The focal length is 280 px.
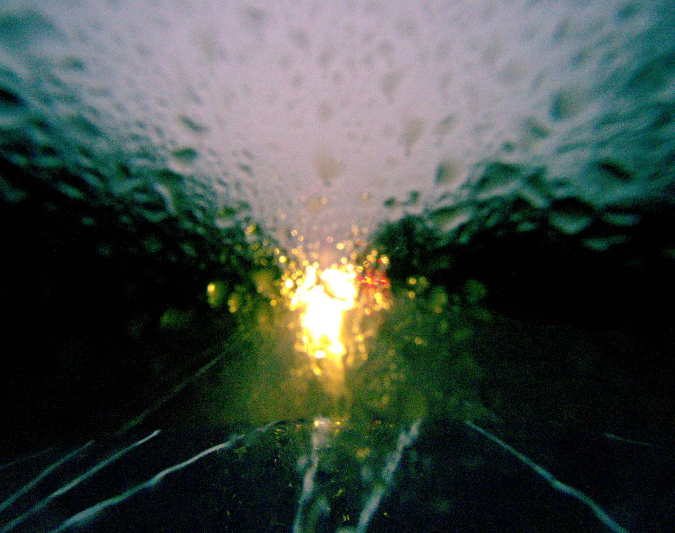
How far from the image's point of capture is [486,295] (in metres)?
16.4

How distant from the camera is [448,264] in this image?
79.6 ft

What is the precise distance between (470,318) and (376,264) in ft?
160

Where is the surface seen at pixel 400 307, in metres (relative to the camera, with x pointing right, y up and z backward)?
(3.02, -1.99, -13.57)

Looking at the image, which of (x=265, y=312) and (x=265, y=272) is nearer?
(x=265, y=312)

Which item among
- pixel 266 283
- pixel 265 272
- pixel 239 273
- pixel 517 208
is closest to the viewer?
pixel 517 208

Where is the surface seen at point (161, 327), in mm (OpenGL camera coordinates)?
(-7433, -2567, -11331)

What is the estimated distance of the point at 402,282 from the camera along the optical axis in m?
33.2

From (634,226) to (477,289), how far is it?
7854 millimetres

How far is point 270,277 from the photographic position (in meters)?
32.9

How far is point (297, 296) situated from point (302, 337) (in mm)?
15908

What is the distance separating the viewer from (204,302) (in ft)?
58.0

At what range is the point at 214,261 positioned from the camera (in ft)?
78.6

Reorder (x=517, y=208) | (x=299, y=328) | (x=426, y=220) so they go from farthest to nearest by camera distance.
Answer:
1. (x=426, y=220)
2. (x=517, y=208)
3. (x=299, y=328)

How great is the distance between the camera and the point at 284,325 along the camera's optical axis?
30.6 ft

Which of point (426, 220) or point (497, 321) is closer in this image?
point (497, 321)

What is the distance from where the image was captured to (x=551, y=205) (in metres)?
15.2

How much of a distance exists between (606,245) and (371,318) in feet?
29.6

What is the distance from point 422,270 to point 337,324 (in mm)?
22568

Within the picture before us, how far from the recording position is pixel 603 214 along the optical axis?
1180 centimetres

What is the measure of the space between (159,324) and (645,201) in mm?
19595

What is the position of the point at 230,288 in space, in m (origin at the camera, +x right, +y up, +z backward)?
(-8.23, -1.70, -20.98)
